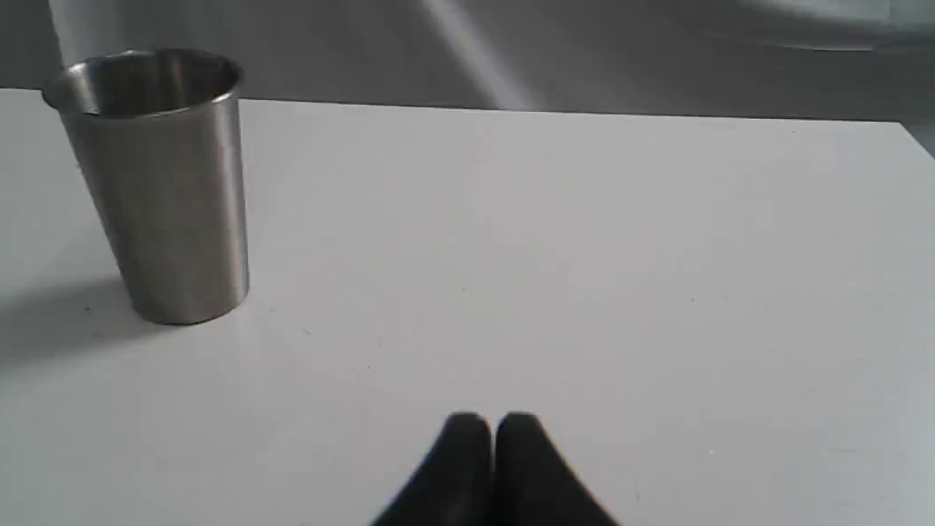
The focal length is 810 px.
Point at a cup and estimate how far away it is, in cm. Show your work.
Position in the image: (175, 193)
Edges: (141, 51), (149, 320)
Apparent size = sqrt((149 - 141)**2 + (320 - 51)**2) = 269 px
Actual size ~ 14.0 cm
Distance = focal length * actual size / apparent size = 810 * 14.0 / 269 = 42.2 cm
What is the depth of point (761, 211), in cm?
56.7
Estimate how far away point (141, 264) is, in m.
0.41
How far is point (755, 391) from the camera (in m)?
0.41
